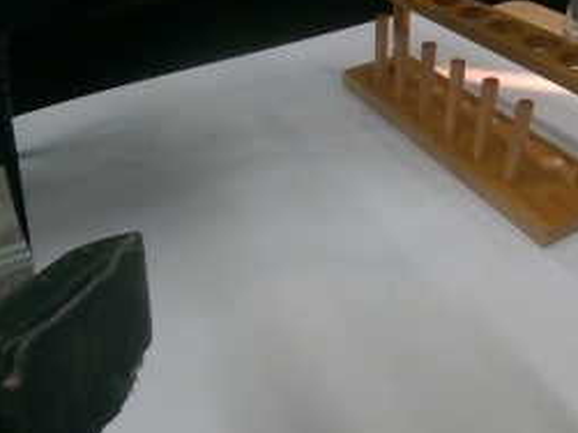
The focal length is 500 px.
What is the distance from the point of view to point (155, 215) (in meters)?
0.34

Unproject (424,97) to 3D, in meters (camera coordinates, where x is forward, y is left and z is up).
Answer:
(0.355, -0.098, 0.086)

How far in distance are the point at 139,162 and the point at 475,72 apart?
30.2 centimetres

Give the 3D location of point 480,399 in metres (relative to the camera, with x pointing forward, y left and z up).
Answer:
(0.219, -0.087, -0.083)

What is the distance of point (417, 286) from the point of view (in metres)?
0.27

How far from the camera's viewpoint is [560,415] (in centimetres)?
20.8

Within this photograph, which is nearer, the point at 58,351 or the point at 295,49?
the point at 58,351

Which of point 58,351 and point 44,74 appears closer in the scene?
point 58,351

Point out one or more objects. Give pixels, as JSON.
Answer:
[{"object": "rack", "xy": [503, 100]}]

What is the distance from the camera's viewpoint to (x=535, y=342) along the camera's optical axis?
0.774 feet

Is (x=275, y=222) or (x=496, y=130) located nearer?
(x=275, y=222)

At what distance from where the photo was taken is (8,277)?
4.029 ft

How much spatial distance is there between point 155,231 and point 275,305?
4.13 inches

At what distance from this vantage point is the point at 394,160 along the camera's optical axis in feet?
1.18

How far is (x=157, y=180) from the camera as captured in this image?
0.38 m

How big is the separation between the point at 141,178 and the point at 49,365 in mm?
326

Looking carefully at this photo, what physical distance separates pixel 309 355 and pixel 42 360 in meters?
0.20

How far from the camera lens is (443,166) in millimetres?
348
